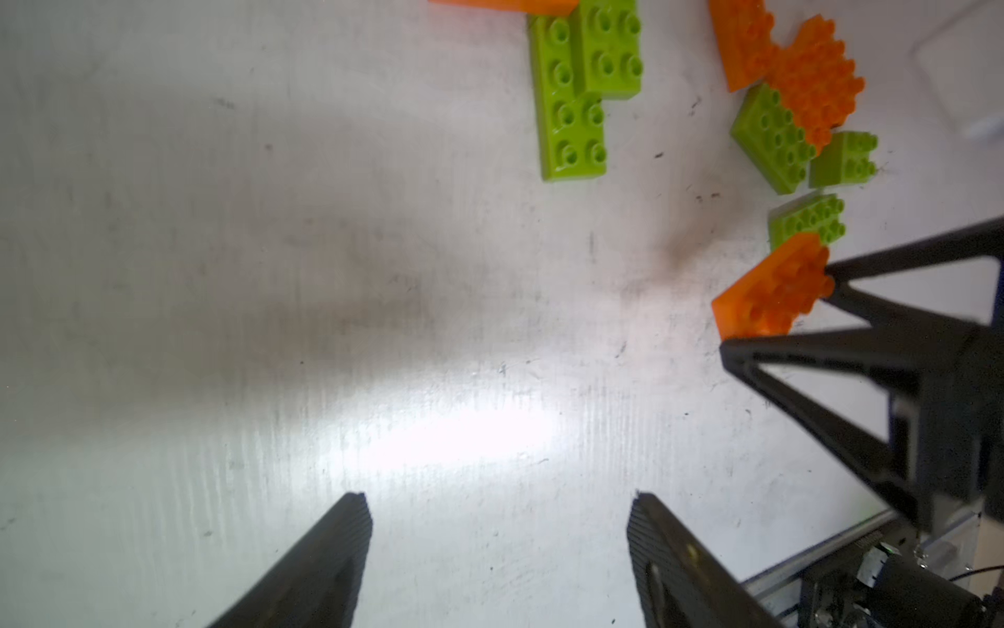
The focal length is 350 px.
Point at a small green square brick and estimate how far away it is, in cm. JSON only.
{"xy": [768, 136], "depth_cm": 21.3}
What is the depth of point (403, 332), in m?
0.15
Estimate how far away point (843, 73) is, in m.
0.23
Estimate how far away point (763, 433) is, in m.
0.26
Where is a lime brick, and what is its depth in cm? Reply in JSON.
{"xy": [570, 116], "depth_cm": 15.9}
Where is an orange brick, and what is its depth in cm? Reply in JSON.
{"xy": [775, 293], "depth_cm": 17.7}
